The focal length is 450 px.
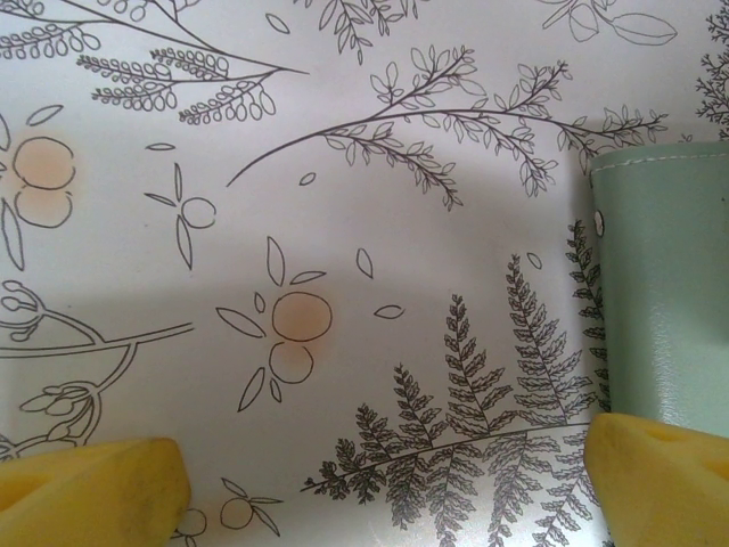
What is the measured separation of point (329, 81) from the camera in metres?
0.098

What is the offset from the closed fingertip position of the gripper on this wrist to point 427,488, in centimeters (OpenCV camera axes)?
(1.2, 1.5, 0.9)

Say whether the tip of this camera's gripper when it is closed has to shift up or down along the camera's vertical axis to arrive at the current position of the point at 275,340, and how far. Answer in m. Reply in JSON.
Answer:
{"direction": "up", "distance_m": 0.020}

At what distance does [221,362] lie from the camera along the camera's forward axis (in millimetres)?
92

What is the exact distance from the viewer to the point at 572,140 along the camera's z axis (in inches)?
4.40

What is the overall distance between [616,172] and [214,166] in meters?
0.089

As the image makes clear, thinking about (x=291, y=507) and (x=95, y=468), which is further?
(x=291, y=507)

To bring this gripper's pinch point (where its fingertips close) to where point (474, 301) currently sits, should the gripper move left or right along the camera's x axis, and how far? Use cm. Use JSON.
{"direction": "right", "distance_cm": 2.3}

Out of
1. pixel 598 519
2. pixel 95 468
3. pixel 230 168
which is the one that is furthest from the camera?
pixel 598 519

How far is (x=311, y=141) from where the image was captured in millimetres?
97

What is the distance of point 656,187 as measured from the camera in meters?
0.098

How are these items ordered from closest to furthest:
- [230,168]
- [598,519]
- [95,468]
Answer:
[95,468] → [230,168] → [598,519]

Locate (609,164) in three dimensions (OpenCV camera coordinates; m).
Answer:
(0.056, -0.025, 0.101)

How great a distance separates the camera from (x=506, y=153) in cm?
10.8

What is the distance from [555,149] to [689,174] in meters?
0.029

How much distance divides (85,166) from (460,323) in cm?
8.6

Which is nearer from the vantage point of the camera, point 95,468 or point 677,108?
point 95,468

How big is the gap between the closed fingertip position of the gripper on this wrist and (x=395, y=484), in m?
0.016

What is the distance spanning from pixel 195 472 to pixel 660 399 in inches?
4.04

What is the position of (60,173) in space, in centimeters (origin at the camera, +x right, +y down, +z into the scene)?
(-6.0, -2.0, 8.5)

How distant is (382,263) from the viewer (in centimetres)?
10.0

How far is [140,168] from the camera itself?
0.291 feet

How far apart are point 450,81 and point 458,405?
7.6cm

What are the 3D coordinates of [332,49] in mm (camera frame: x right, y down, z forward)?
(-8, -50, 98)

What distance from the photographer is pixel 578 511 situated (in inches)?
4.41

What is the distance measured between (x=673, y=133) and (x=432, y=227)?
0.075 metres
